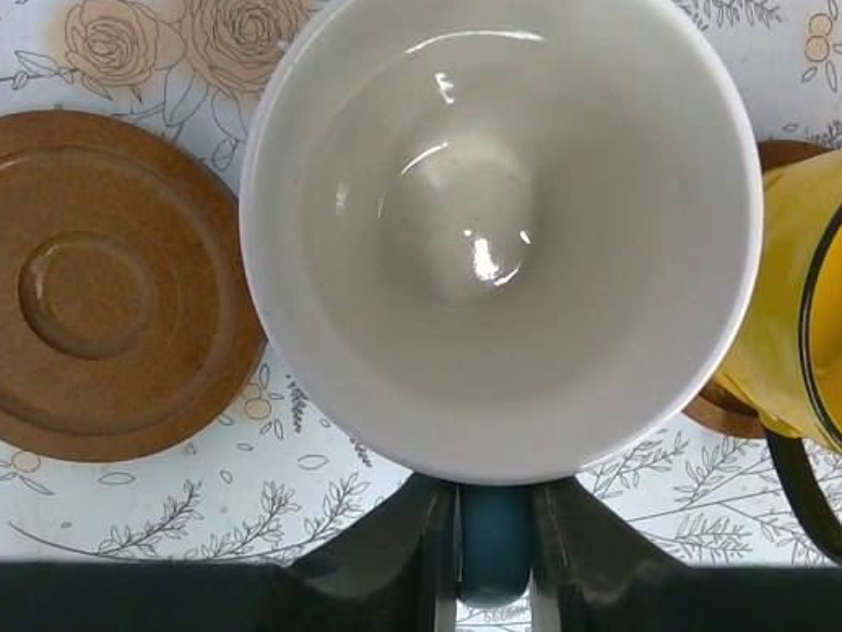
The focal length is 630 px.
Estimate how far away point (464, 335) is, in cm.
13.1
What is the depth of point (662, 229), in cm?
11.9
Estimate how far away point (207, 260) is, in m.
0.20
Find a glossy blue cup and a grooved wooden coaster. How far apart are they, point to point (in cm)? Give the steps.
Glossy blue cup: pixel (496, 215), depth ≈ 14.1 cm
Grooved wooden coaster: pixel (99, 288), depth ≈ 20.0 cm
Difference in the image plane ≈ 12.9 cm
Depth difference = 20.0 - 14.1 = 5.9 cm
Straight-line distance = √(difference in the image plane² + depth difference²) = √(12.9² + 5.9²) = 14.2 cm
